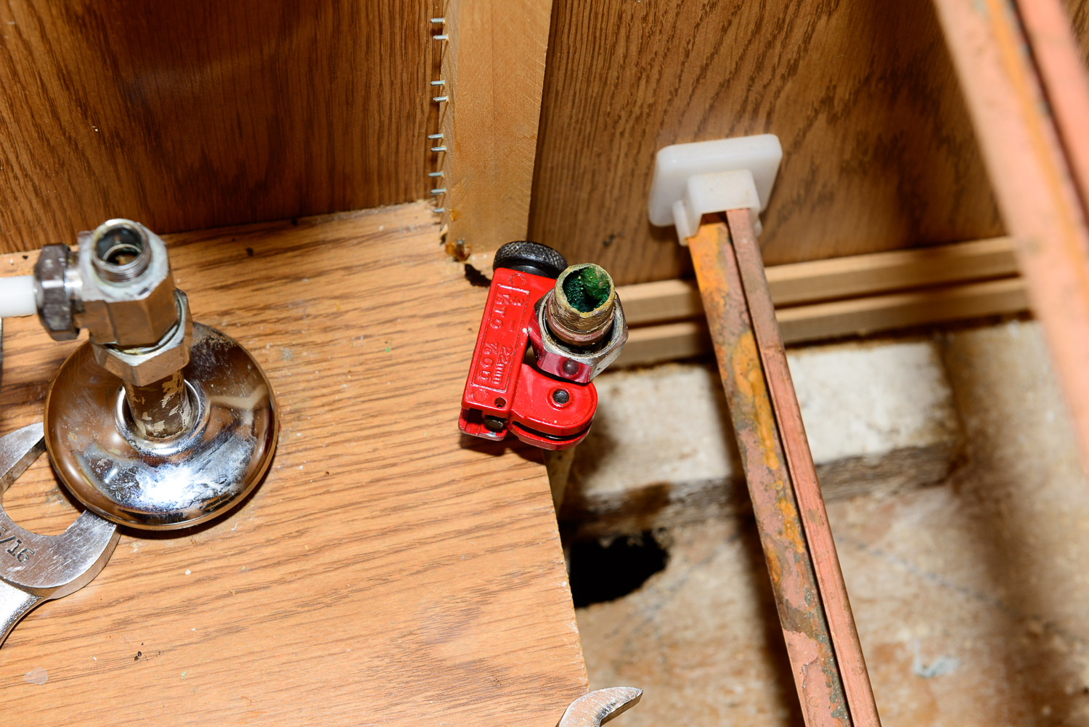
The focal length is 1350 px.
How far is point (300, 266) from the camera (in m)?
0.380
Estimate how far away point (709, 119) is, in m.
0.435
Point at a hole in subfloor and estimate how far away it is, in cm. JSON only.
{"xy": [613, 567], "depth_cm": 56.3}
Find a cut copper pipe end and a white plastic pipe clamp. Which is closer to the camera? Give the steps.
Cut copper pipe end: pixel (581, 305), depth ≈ 33.3 cm
White plastic pipe clamp: pixel (712, 180), depth ≈ 43.9 cm
Compare the depths: 33.3 < 43.9
Closer to the camera: cut copper pipe end
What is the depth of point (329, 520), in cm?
35.0
